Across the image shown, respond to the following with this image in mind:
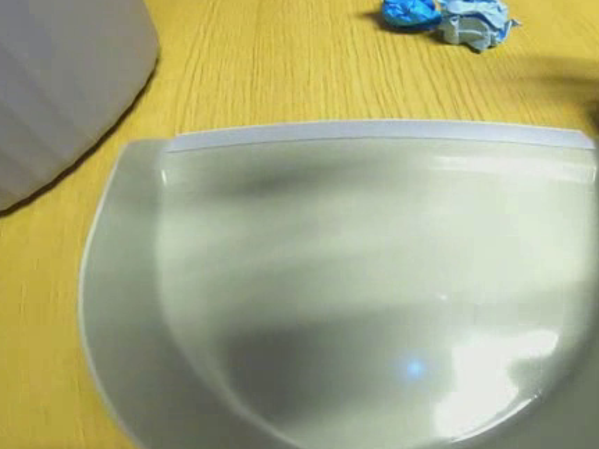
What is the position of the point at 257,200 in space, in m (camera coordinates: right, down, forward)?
(-0.017, -0.011, 0.180)

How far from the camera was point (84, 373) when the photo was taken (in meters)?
0.188

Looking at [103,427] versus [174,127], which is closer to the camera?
[103,427]

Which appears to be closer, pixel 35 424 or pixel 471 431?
pixel 471 431

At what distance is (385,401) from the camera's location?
0.141 m

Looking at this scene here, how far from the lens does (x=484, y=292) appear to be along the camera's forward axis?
0.499 ft

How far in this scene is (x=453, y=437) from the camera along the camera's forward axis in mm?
129

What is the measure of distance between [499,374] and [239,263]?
0.109 metres

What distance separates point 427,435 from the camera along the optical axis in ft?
0.430

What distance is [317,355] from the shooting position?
15.4cm

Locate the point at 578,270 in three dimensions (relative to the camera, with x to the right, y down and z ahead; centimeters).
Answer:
(10.7, 1.6, 14.7)

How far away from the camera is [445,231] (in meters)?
0.164

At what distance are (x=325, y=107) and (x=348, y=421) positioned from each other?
18.2 centimetres

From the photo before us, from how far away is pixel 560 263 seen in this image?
0.150 metres

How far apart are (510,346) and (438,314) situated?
3.0cm

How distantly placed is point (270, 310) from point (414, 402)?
6.6 cm

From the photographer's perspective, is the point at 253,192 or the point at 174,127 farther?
the point at 174,127

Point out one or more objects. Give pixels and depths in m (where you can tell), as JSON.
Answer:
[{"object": "dustpan", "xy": [385, 287], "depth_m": 0.160}, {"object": "blue trash", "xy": [455, 10]}]
